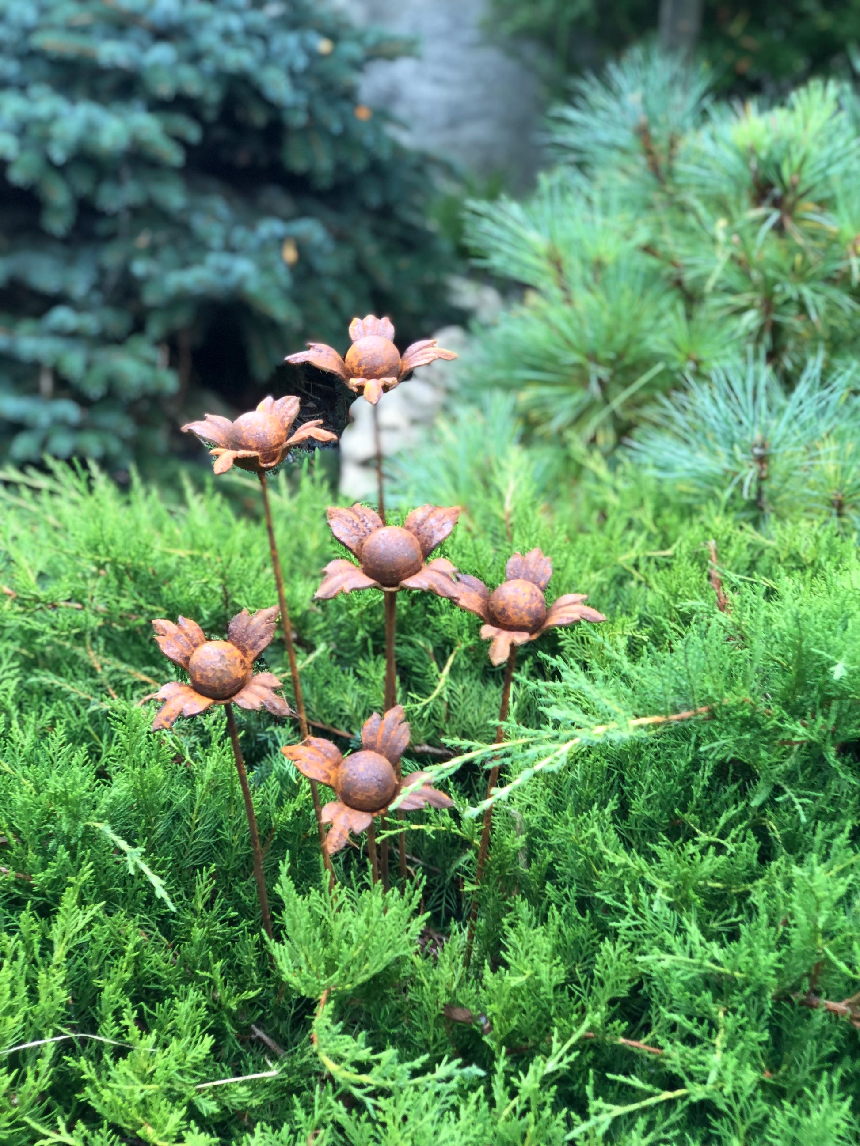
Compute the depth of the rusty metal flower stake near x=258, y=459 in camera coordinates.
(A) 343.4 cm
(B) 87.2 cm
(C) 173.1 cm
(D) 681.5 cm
B
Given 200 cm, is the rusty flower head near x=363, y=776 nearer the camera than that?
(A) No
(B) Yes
B
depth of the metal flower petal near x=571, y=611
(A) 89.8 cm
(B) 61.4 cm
A
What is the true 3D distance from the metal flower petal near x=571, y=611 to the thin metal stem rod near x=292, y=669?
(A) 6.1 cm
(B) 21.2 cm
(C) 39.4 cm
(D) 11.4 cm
B
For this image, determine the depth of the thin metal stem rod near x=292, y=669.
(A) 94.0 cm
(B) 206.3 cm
A
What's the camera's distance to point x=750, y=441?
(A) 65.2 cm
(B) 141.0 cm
B
